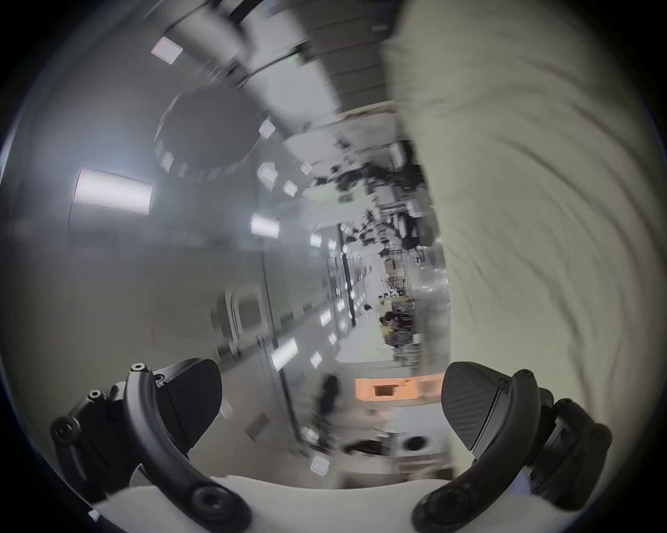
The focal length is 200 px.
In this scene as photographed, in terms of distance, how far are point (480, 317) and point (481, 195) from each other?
0.351 m

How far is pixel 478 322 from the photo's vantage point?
48.9 centimetres

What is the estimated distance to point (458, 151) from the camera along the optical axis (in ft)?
1.330

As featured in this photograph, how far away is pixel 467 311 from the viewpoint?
1.887 ft

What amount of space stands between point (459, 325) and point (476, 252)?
0.338m

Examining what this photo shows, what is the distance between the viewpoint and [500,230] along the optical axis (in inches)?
13.05

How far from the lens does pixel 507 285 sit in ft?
1.087

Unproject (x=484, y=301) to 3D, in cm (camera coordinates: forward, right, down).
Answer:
(44.5, 42.4, 9.7)

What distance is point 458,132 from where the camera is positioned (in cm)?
36.2

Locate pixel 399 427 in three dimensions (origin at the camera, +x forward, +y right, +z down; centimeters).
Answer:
(194.0, 86.2, 211.3)

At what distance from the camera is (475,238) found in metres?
0.457

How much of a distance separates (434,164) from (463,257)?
35.6cm

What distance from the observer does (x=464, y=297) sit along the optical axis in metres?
0.597

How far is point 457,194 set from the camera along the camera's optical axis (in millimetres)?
508

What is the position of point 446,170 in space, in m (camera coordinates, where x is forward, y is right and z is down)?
(0.529, 0.368, -0.317)
